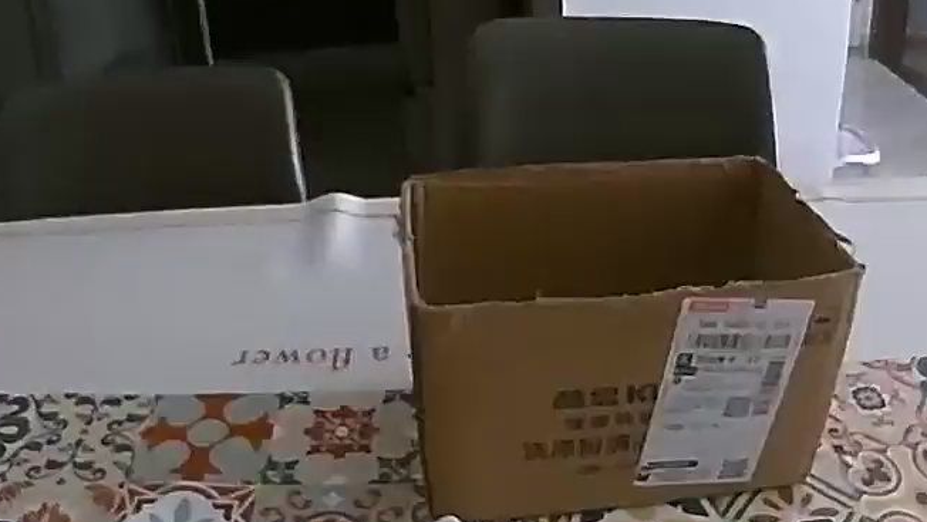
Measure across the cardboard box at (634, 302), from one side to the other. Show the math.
Actual size ≈ 20.9 cm
Opposite edges: (625, 163), (649, 504)
Apparent size = √((649 - 625)² + (504 - 163)²) = 342 px
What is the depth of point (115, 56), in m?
1.78
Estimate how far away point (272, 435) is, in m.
0.57
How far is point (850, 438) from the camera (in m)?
0.52
